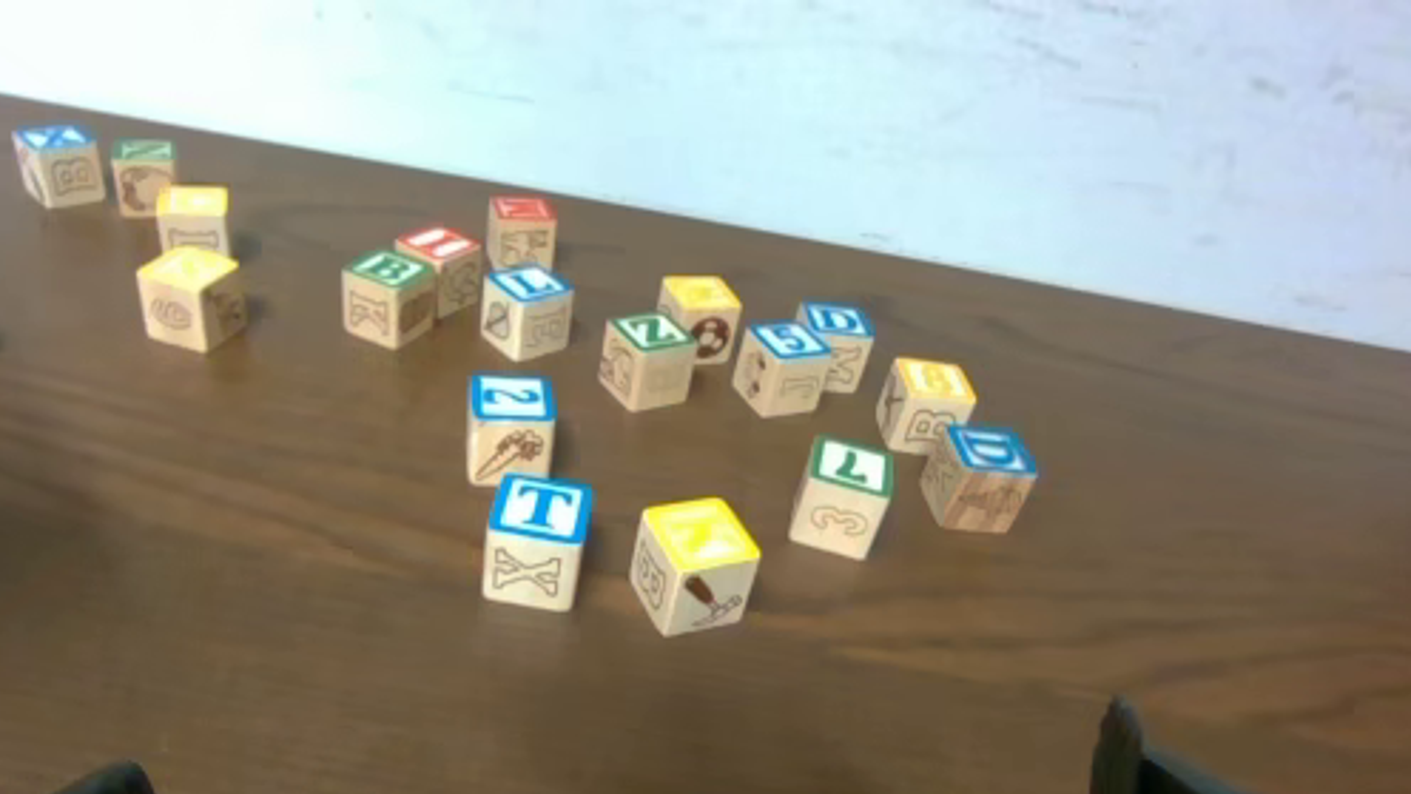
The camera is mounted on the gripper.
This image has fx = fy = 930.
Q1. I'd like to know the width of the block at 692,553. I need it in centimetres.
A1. 4.3 centimetres.

